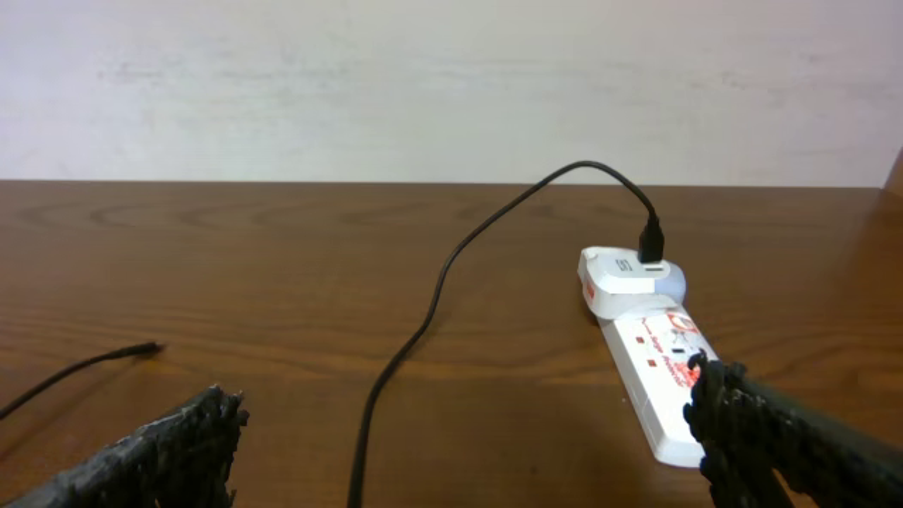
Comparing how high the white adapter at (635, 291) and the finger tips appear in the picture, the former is higher.
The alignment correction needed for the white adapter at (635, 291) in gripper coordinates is 13.2cm right and 8.9cm down.
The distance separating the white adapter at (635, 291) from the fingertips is 26.6cm.
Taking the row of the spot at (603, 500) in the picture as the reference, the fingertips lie above it.
